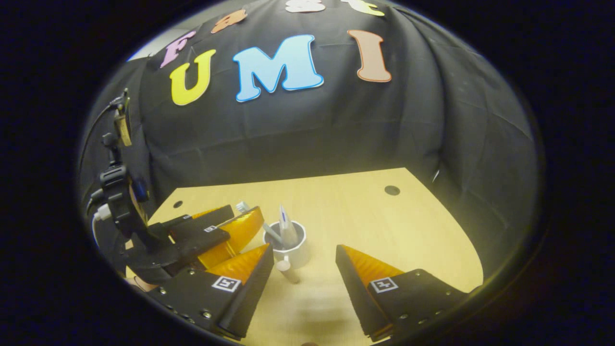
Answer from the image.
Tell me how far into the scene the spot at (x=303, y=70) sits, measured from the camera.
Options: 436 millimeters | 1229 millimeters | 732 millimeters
436 millimeters
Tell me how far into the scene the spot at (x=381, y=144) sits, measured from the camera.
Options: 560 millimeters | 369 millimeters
560 millimeters
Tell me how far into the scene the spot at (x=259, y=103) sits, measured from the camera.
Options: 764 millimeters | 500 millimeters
500 millimeters
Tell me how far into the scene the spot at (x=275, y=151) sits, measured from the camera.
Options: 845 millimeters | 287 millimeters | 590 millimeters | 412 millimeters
590 millimeters
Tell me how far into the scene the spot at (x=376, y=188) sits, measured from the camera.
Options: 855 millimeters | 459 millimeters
459 millimeters
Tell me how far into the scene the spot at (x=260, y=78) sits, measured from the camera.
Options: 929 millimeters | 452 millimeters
452 millimeters
